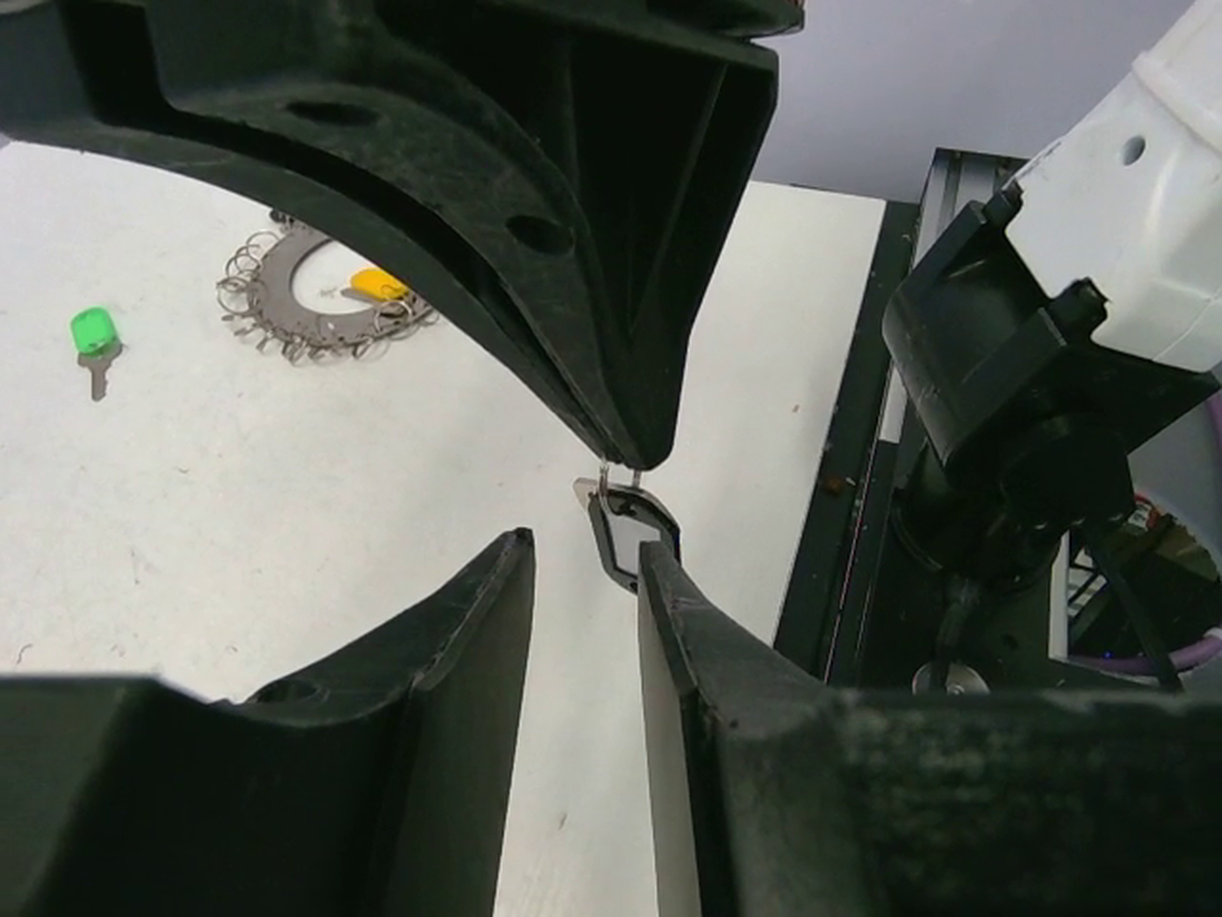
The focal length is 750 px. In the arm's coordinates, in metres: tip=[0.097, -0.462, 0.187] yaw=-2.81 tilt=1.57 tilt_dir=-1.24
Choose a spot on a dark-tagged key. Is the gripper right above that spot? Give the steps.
Dark-tagged key: at (631, 516)
Where the gripper would land: (581, 553)
Gap right in the picture ≈ 0.010 m
Gap up in the picture ≈ 0.016 m
Picture right, in the arm's axes = (cos(yaw), sin(yaw)) = (cos(-2.81), sin(-2.81)) = (-0.946, -0.326)
Picture up, in the arm's axes = (-sin(yaw), cos(yaw)) = (0.326, -0.946)
Move = gap right * picture right + gap up * picture up = 0.010 * (-0.946, -0.326) + 0.016 * (0.326, -0.946) = (-0.004, -0.018) m
Goal = tip + move = (0.097, -0.462) + (-0.004, -0.018) = (0.093, -0.480) m
Distance to move = sqrt((-0.004)^2 + (-0.018)^2) = 0.018 m
Lined up (within 0.02 m)? 0.018 < 0.02, so yes
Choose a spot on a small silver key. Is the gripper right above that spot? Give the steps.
Small silver key: at (100, 362)
Where the gripper would land: (581, 553)
Gap right in the picture ≈ -0.314 m
Gap up in the picture ≈ 0.248 m
Picture right, in the arm's axes = (cos(yaw), sin(yaw)) = (cos(-2.81), sin(-2.81)) = (-0.946, -0.326)
Picture up, in the arm's axes = (-sin(yaw), cos(yaw)) = (0.326, -0.946)
Move = gap right * picture right + gap up * picture up = -0.314 * (-0.946, -0.326) + 0.248 * (0.326, -0.946) = (0.378, -0.132) m
Goal = tip + move = (0.097, -0.462) + (0.378, -0.132) = (0.475, -0.594) m
Distance to move = sqrt(0.378^2 + (-0.132)^2) = 0.400 m
Lined up (within 0.02 m)? 0.400 >= 0.02, so no
